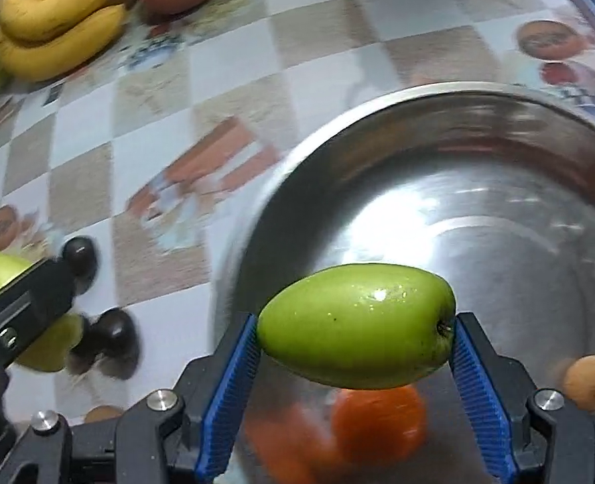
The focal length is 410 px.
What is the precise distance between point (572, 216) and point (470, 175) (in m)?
0.060

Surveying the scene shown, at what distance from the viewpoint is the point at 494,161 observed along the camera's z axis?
7.70 inches

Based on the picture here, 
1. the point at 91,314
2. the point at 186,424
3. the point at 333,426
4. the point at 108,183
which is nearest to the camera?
the point at 186,424

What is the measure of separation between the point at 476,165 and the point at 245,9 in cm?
21.6

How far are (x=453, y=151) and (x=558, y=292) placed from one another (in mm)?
91

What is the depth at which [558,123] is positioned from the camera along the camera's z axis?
168 mm

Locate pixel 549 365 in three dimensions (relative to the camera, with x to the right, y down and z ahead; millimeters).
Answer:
(117, 61, 161)

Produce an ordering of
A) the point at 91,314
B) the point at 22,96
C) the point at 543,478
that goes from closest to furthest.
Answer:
1. the point at 543,478
2. the point at 91,314
3. the point at 22,96

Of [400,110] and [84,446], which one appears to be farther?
[400,110]

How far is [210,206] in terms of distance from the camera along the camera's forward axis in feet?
0.769

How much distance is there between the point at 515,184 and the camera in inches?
7.56

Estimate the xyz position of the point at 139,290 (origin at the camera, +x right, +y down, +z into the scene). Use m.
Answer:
(-0.094, 0.029, 0.231)

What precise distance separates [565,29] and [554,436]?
274 mm

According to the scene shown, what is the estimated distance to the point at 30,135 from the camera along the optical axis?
1.010ft

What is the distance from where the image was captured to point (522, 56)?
0.701 feet

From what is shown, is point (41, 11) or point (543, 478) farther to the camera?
point (41, 11)

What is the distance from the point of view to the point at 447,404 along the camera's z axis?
0.170 metres

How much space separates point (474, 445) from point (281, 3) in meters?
0.315

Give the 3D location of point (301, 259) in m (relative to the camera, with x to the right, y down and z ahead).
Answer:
(0.002, 0.009, 0.203)

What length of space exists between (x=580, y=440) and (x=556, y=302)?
134 mm

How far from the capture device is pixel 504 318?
17.5 centimetres

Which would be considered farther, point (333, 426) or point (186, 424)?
point (333, 426)

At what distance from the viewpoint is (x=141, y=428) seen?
7.3 centimetres
